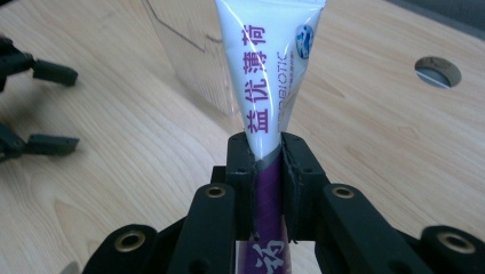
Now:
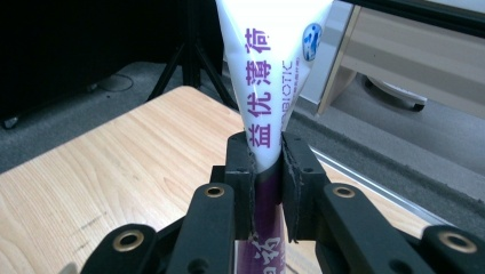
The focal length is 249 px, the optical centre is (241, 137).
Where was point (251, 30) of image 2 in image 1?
moved
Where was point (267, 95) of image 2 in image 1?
moved
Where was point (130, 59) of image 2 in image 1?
out of view
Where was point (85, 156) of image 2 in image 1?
out of view
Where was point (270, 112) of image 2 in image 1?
moved
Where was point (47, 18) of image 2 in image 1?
out of view
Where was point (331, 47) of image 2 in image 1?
out of view
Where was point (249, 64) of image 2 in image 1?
moved
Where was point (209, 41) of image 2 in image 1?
out of view
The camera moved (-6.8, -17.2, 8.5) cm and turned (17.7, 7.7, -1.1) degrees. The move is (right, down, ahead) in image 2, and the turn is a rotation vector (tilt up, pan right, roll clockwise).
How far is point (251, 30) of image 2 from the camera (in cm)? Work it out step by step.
Same point in image 1: it moved, so can't triangulate
Estimated depth ≈ 7.8 cm
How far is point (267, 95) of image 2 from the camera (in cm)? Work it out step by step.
Same point in image 1: it moved, so can't triangulate
Estimated depth ≈ 8.4 cm
